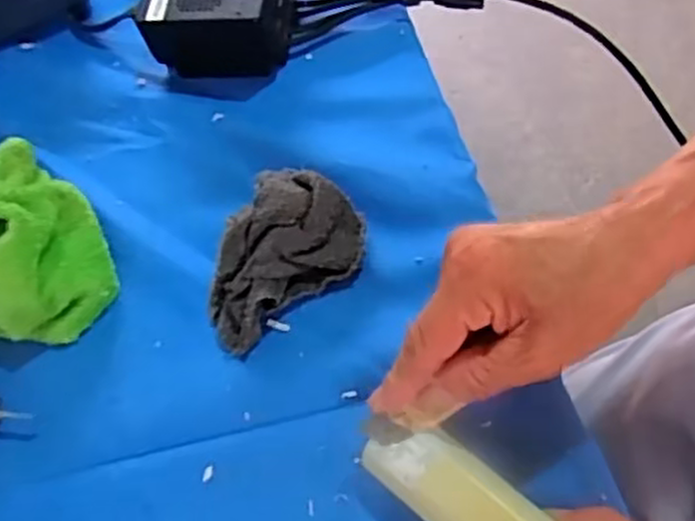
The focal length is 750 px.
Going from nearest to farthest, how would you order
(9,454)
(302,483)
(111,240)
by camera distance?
1. (302,483)
2. (9,454)
3. (111,240)

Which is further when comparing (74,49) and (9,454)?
(74,49)

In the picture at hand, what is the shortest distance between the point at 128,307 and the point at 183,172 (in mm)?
86

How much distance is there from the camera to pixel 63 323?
0.43m

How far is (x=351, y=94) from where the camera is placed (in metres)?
0.48

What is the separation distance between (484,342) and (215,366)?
6.07 inches

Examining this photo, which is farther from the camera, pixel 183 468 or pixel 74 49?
pixel 74 49

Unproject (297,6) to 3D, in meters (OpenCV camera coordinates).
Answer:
(-0.030, -0.166, 0.501)

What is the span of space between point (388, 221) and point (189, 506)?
0.17m

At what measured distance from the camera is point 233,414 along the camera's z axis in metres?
0.40

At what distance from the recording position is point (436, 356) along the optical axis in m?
0.32

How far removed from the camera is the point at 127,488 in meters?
0.39

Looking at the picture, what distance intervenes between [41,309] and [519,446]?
251mm

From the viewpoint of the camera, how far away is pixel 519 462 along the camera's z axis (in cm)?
35.3

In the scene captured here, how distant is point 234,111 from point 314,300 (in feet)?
0.46

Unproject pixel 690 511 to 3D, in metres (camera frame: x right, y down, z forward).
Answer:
(0.216, 0.159, 0.447)

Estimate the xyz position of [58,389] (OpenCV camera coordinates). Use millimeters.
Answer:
(-143, 65, 423)

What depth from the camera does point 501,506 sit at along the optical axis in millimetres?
317

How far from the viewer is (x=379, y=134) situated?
456 mm

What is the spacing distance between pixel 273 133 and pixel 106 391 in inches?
6.63

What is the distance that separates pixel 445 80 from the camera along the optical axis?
4.037ft

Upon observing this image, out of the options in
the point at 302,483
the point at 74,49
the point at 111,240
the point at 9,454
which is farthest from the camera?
the point at 74,49
